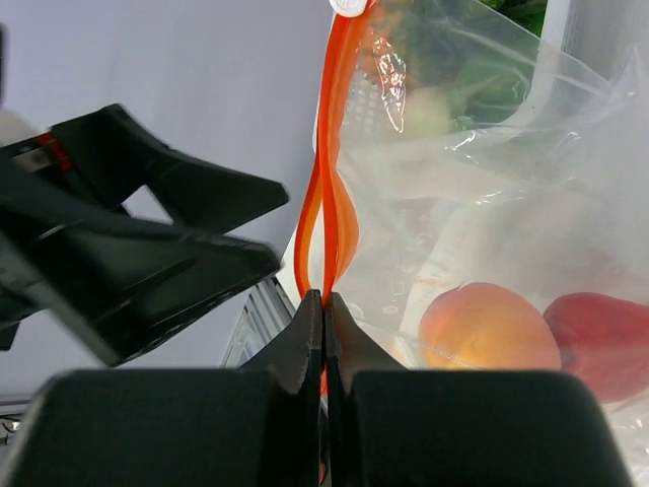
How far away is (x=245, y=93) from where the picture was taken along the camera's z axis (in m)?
0.55

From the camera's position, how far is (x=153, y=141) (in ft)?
0.79

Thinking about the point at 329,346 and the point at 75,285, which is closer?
the point at 329,346

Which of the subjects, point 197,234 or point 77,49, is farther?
point 77,49

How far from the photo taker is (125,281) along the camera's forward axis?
6.57 inches

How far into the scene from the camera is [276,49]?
1.758ft

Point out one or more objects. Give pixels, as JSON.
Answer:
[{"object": "zipper", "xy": [331, 162]}]

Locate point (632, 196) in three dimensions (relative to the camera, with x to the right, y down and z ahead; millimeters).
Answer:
(220, -37, 284)

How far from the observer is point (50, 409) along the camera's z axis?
32 mm

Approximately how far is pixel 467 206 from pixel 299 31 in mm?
341

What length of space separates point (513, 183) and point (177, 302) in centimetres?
30.7

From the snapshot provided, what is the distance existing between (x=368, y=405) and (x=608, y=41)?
39.5cm

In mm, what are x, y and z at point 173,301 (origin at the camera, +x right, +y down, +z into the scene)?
(-69, 24, 176)

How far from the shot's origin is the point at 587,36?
323 mm

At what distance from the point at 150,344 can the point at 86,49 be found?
427 mm

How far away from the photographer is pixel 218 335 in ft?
2.57

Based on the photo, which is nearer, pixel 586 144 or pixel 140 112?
pixel 586 144

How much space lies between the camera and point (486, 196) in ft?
1.24
